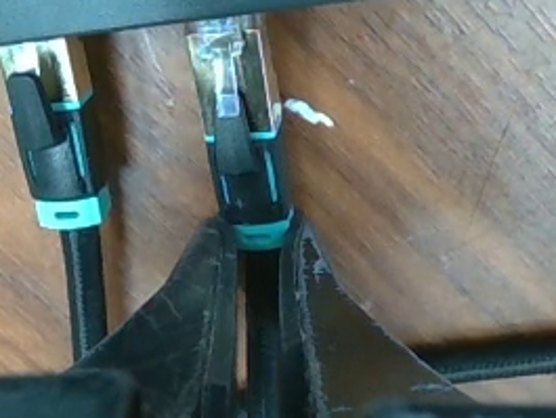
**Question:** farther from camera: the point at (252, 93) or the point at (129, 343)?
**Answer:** point at (252, 93)

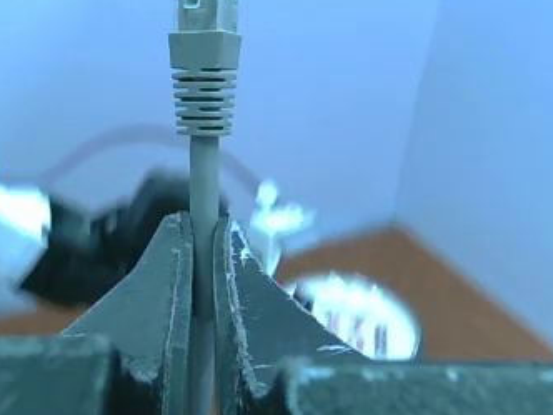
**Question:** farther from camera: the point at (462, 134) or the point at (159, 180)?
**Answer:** point at (462, 134)

